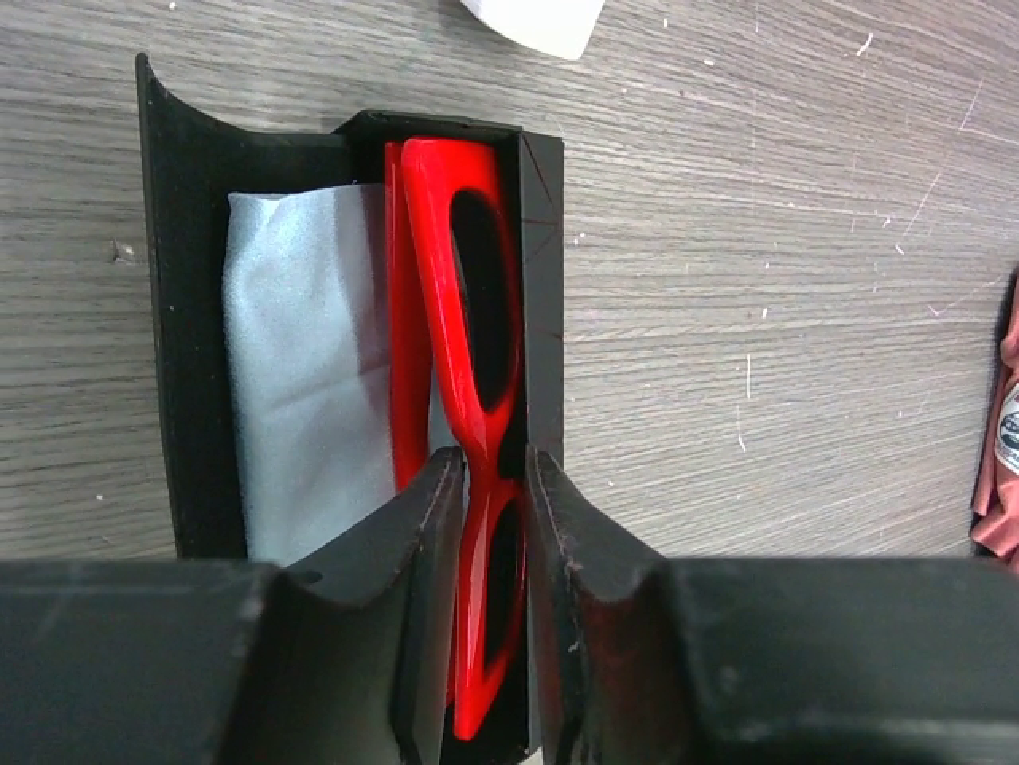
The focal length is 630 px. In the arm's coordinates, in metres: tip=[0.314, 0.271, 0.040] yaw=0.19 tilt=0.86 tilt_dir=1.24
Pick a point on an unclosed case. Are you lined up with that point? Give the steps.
Unclosed case: at (182, 319)
Going straight down, the gripper lands at: (491, 464)
Gap right in the picture ≈ -0.063 m
Gap up in the picture ≈ 0.036 m
Picture right, in the arm's axes = (cos(yaw), sin(yaw)) = (cos(0.19), sin(0.19)) = (0.982, 0.189)
Picture up, in the arm's axes = (-sin(yaw), cos(yaw)) = (-0.189, 0.982)
Move = gap right × picture right + gap up × picture up = -0.063 × (0.982, 0.189) + 0.036 × (-0.189, 0.982) = (-0.069, 0.023) m
Goal = tip + move = (0.314, 0.271) + (-0.069, 0.023) = (0.245, 0.294) m
Length of the move = √((-0.069)² + 0.023²) = 0.073 m
Lined up (within 0.02 m)? 0.073 ≥ 0.02, so no
